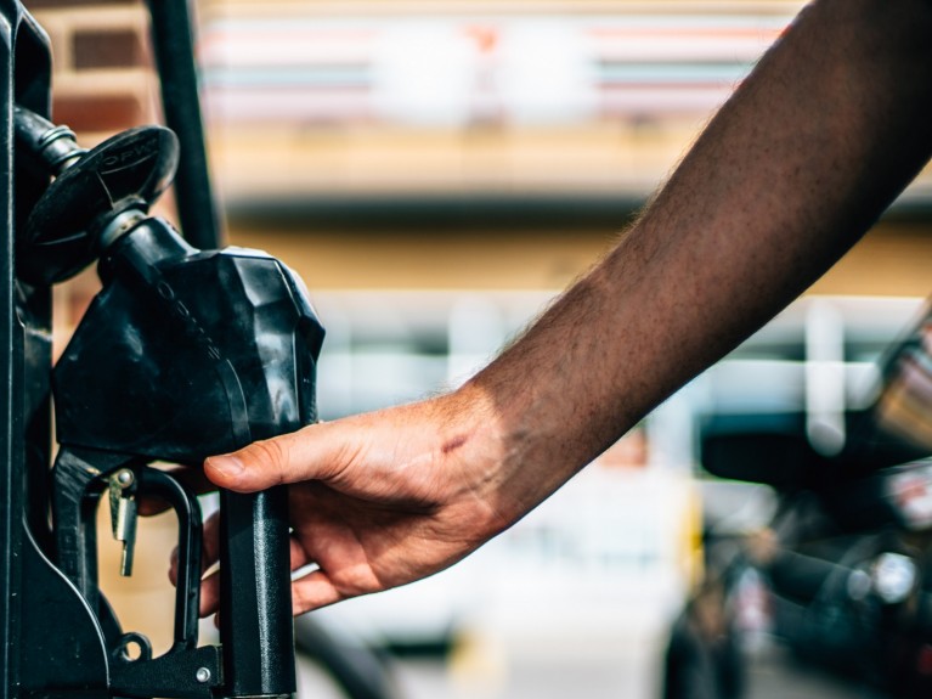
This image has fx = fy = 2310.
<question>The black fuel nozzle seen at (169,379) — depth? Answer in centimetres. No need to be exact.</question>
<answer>102 cm.</answer>
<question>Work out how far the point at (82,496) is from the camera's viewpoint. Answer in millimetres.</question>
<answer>1047 mm.</answer>
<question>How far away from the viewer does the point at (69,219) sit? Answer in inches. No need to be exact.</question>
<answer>41 in.</answer>
